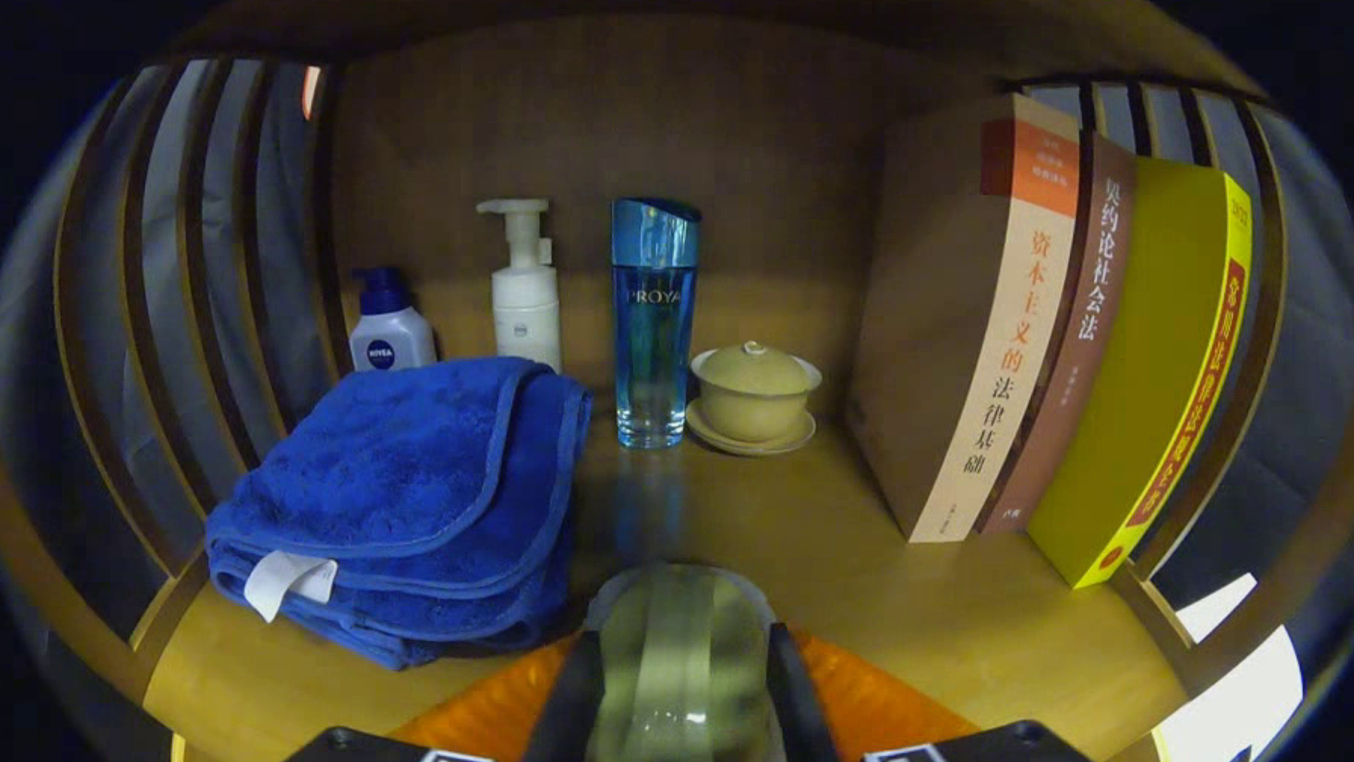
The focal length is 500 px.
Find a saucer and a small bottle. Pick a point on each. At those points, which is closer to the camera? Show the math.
Saucer: at (797, 437), depth ≈ 34.4 cm
Small bottle: at (656, 226), depth ≈ 27.3 cm
Comparison: 27.3 < 34.4
Closer to the camera: small bottle
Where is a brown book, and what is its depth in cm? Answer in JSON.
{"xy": [1079, 336], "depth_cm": 19.1}
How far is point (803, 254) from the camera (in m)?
0.351
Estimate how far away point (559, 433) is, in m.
0.227
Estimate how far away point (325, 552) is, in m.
0.164
